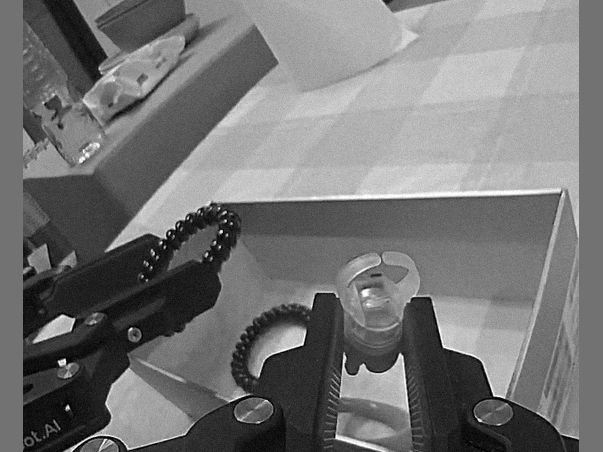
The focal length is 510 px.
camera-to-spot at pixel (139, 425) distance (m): 0.268
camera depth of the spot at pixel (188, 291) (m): 0.177
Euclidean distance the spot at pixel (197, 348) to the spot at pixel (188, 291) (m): 0.091
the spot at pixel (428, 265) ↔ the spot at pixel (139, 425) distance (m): 0.185
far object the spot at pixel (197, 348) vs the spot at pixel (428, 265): spot at pixel (197, 348)
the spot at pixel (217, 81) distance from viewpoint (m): 0.613
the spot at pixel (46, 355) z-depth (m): 0.138
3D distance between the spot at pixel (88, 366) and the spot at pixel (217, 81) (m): 0.525
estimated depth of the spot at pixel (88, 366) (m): 0.136
